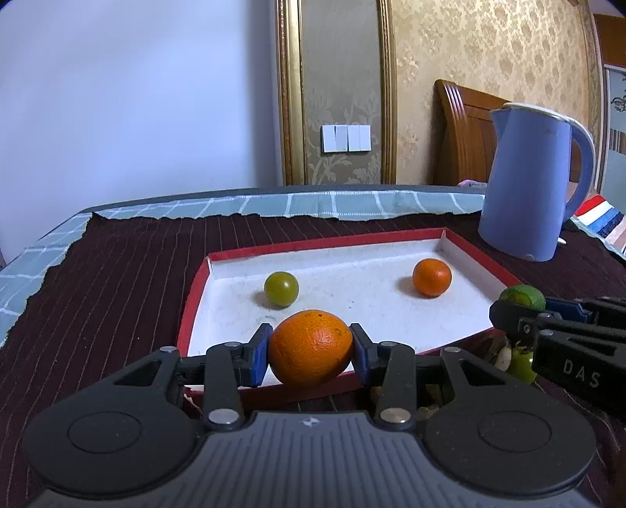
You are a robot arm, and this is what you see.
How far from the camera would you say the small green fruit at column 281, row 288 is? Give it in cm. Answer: 27 cm
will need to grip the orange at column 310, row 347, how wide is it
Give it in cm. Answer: 4 cm
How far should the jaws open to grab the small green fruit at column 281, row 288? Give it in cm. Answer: 3 cm
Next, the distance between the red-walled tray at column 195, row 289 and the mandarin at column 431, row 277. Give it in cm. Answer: 23 cm
